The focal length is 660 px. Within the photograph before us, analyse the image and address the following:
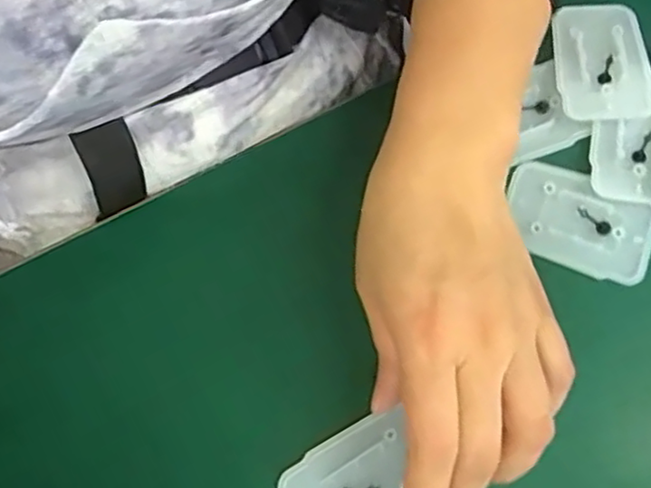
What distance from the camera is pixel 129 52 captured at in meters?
0.21

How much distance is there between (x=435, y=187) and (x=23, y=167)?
191mm

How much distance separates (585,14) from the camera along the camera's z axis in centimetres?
31.2

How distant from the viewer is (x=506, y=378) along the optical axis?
0.774ft

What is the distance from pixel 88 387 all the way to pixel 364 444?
14.8 cm

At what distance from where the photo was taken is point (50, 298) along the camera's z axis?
14.20 inches

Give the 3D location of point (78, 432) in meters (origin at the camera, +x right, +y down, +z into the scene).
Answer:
(-0.115, 0.088, 0.342)

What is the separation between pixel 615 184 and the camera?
0.949 feet

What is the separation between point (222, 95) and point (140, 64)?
0.271 ft

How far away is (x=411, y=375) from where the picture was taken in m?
0.23

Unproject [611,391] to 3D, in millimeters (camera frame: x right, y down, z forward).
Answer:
(123, 63, 274)

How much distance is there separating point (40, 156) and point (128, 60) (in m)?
0.12

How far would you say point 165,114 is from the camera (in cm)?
30.2

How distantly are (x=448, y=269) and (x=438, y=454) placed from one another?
62 mm

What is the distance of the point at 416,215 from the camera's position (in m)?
0.24

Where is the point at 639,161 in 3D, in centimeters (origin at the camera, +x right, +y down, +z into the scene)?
(14.6, -3.8, 28.9)

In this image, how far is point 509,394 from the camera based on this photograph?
0.24 m

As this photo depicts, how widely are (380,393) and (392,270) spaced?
0.228 feet
